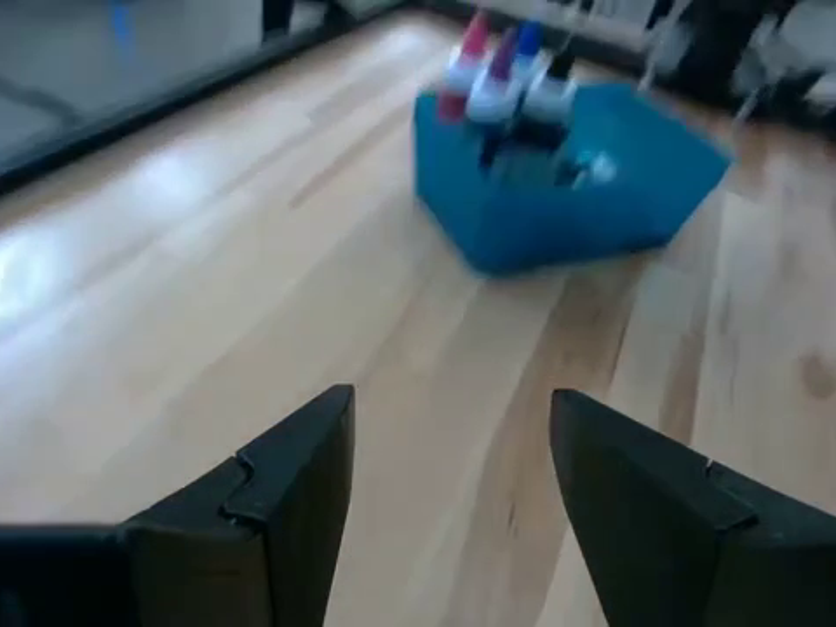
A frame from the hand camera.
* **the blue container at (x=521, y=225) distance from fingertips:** 227 millimeters
